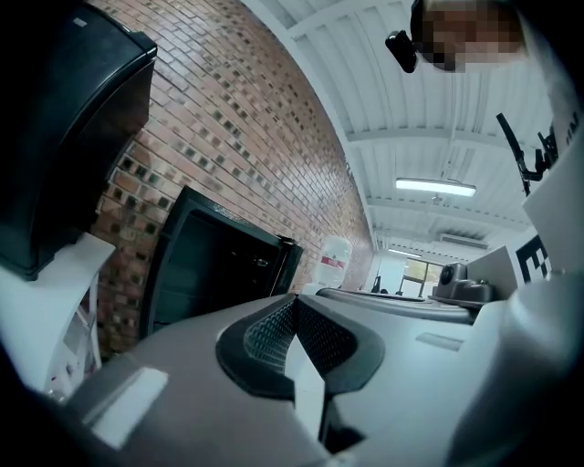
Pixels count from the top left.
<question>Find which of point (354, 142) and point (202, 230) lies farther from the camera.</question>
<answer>point (354, 142)</answer>
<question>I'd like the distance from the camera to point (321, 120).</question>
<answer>43.7 inches</answer>
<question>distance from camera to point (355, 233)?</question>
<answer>96.8 inches</answer>
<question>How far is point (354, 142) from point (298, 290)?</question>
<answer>79.4 inches</answer>
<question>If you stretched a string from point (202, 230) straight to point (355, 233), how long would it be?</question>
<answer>97.7 inches</answer>
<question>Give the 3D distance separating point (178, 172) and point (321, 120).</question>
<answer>50.7 inches</answer>
